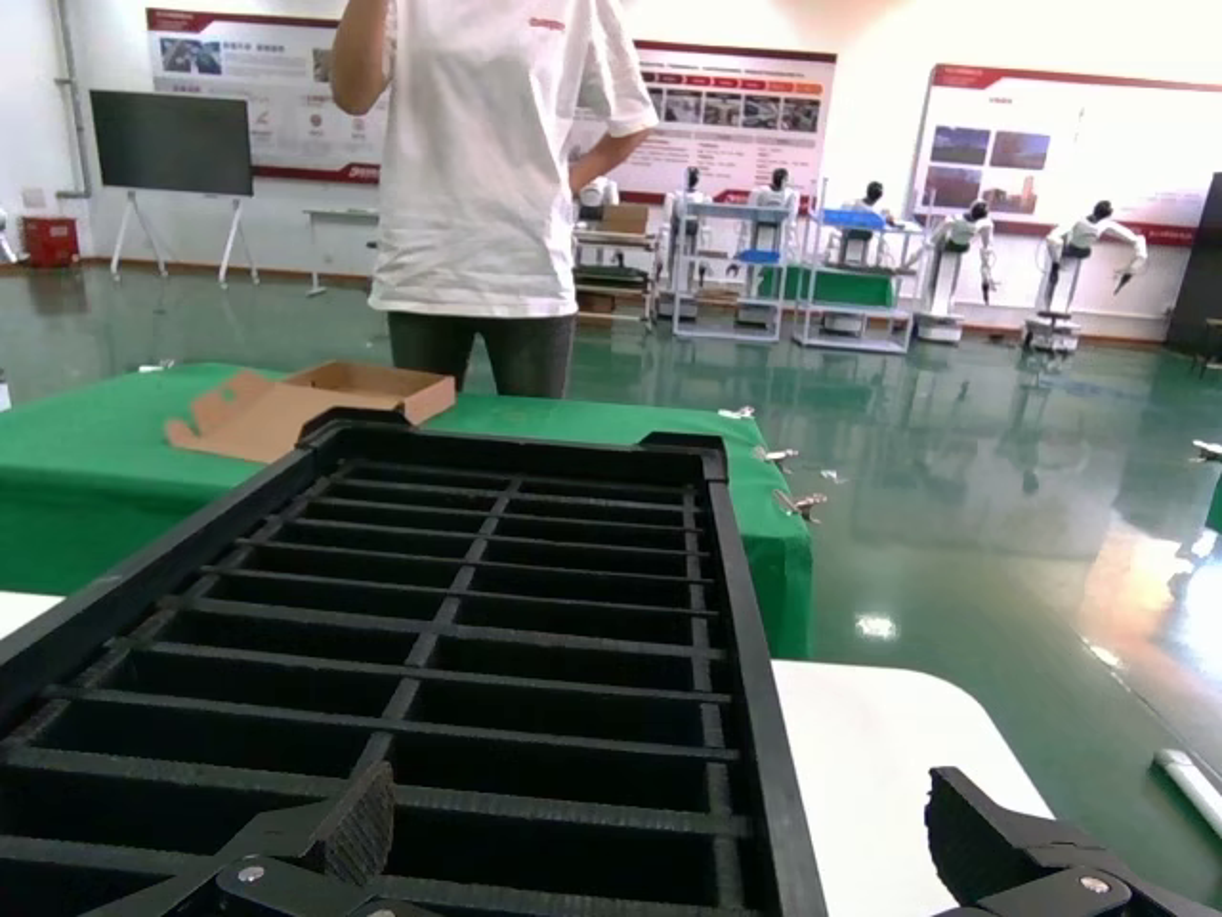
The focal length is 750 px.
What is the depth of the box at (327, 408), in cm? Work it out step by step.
Physical size ≈ 44.5 cm
Edges: (164, 426), (455, 395)
Size in the image = √((455 - 164)² + (426 - 395)²) = 293 px
Distance from the camera = focal length × physical size / size in the image = 750 × 44.5 / 293 = 113.9 cm
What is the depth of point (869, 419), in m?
4.191
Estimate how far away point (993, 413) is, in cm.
453.4
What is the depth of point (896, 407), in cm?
452.6
